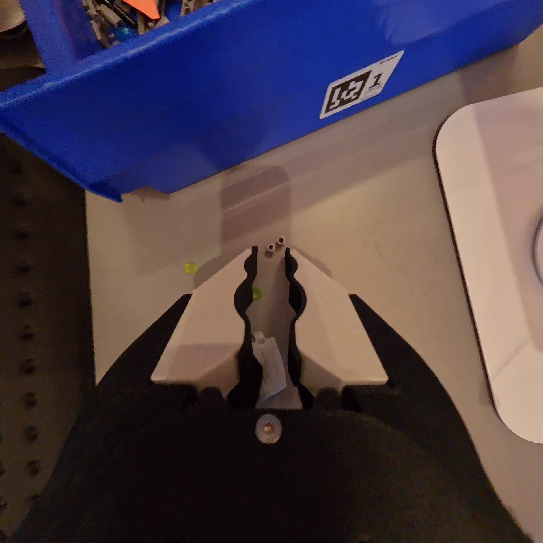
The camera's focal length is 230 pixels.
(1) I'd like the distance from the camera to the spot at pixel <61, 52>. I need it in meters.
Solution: 0.116 m
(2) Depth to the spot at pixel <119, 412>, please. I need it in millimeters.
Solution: 55 mm
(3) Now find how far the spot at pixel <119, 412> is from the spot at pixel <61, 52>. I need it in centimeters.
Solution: 17.2 cm
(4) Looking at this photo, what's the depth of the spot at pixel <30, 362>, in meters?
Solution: 0.147 m
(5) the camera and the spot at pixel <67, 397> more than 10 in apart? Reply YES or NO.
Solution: NO
